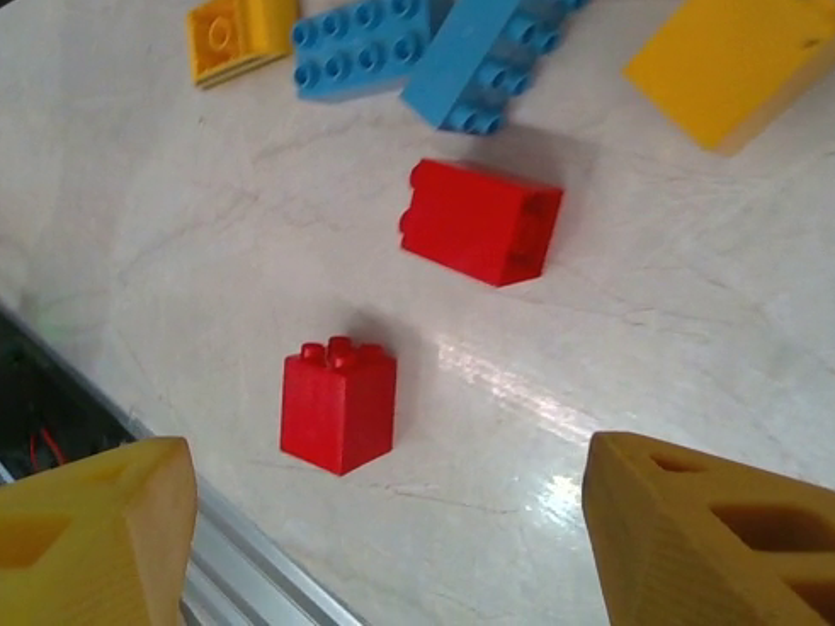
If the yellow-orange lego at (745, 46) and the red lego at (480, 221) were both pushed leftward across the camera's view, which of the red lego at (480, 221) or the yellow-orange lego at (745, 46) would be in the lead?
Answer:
The red lego
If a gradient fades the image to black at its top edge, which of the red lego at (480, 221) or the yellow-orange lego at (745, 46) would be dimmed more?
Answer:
The yellow-orange lego
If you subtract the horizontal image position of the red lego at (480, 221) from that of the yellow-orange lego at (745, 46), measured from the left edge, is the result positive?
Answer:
Yes
